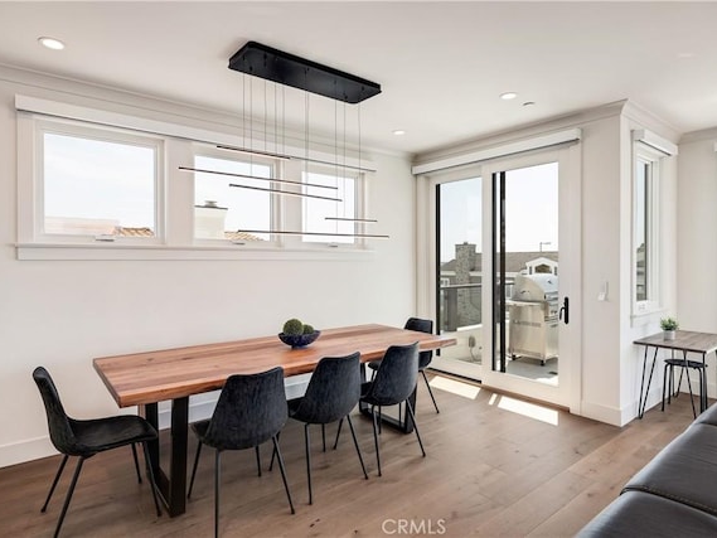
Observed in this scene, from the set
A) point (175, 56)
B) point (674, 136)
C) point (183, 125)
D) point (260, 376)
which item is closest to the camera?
point (260, 376)

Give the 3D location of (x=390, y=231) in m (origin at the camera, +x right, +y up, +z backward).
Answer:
(0.36, 0.44, -5.03)

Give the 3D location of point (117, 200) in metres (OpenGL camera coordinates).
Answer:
(-1.88, 0.53, -3.29)

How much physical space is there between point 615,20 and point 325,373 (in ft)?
8.09

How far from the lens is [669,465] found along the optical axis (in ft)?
5.75

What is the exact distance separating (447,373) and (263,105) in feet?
11.6

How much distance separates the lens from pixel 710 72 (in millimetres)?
2949

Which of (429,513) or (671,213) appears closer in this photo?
(429,513)

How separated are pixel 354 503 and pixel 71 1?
118 inches

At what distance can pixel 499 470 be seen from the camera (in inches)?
109

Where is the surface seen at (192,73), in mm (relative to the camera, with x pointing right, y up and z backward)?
(-1145, 1341, -2915)

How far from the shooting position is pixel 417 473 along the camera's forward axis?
2731 millimetres

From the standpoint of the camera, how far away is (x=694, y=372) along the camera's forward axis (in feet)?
14.3

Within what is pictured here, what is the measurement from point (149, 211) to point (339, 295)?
1986 mm

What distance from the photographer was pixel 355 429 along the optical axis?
136 inches

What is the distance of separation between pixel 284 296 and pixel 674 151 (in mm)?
4003

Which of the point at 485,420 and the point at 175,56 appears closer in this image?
the point at 175,56

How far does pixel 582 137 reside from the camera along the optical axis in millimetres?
3751

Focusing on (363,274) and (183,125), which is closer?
(183,125)

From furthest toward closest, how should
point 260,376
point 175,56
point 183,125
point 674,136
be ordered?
point 674,136 → point 183,125 → point 175,56 → point 260,376

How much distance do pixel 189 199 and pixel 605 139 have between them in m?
3.48

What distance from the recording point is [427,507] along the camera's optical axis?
2.36 meters

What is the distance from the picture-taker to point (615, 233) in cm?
355
